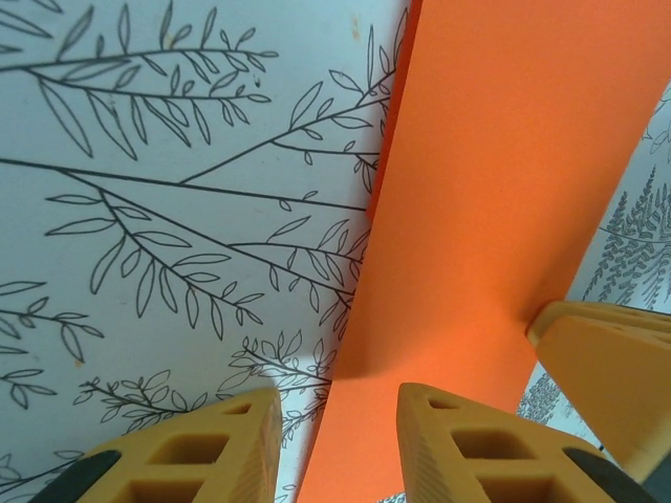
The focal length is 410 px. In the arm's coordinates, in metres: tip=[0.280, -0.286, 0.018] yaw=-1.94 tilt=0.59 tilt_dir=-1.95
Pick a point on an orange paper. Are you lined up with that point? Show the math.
Orange paper: pixel (529, 96)
Going straight down, the gripper lands at: (320, 383)
Error right in the picture ≈ 0.058 m
Error up in the picture ≈ 0.062 m
Picture right, in the arm's axes = (cos(yaw), sin(yaw)) = (cos(-1.94), sin(-1.94)) = (-0.361, -0.933)
Picture up, in the arm's axes = (-sin(yaw), cos(yaw)) = (0.933, -0.361)
Move = error right × picture right + error up × picture up = 0.058 × (-0.361, -0.933) + 0.062 × (0.933, -0.361) = (0.037, -0.076) m
Target = tip + move = (0.280, -0.286) + (0.037, -0.076) = (0.317, -0.362) m
Distance to move = √(0.037² + (-0.076)²) = 0.085 m
Lined up (within 0.02 m)? 0.085 ≥ 0.02, so no
